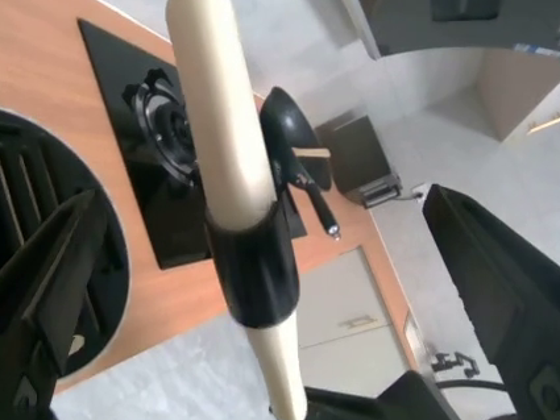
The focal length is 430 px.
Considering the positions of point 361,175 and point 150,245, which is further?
point 361,175

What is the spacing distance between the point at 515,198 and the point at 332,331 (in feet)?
3.437

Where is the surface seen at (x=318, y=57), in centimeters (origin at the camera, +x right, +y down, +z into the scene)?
(10.5, -44.5, 126.7)

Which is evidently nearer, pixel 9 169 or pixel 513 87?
pixel 9 169

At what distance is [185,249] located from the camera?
66.6 cm

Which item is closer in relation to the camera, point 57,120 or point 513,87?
point 57,120

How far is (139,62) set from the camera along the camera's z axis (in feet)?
2.383

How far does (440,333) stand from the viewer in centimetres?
213.7

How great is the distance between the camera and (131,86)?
676 mm

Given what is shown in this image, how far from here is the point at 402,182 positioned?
2196 millimetres

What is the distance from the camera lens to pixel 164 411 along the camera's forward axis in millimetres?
1571

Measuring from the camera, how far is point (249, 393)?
2.186 metres

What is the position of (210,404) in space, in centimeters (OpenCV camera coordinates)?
(-31.4, 86.6, 184.3)

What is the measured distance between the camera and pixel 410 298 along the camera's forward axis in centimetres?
216.6

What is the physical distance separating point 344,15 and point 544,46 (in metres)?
0.449

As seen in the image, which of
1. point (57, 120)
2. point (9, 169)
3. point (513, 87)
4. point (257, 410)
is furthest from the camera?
point (257, 410)

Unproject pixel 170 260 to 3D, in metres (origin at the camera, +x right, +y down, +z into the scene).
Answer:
(-0.164, 0.074, 0.618)

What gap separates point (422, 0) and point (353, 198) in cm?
108.1

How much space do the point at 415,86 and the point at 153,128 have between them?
1417 millimetres

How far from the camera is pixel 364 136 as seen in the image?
180.6cm

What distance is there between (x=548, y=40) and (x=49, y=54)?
937 mm

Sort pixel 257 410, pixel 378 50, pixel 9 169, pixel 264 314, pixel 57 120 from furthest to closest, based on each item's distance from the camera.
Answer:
pixel 257 410 → pixel 378 50 → pixel 57 120 → pixel 9 169 → pixel 264 314

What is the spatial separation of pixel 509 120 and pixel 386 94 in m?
0.500
